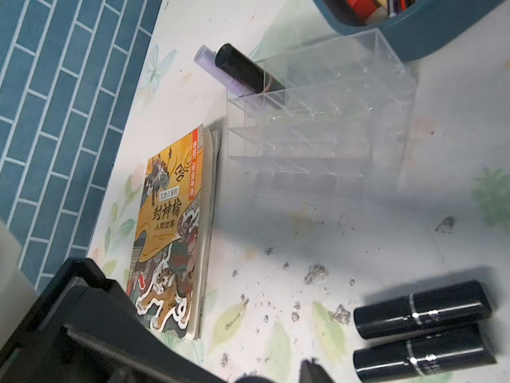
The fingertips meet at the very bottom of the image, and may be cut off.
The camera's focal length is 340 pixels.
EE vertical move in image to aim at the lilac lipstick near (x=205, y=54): Up.
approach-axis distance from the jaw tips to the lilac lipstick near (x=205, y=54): 25.5 centimetres.
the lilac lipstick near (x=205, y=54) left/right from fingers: Left 0.5 centimetres.
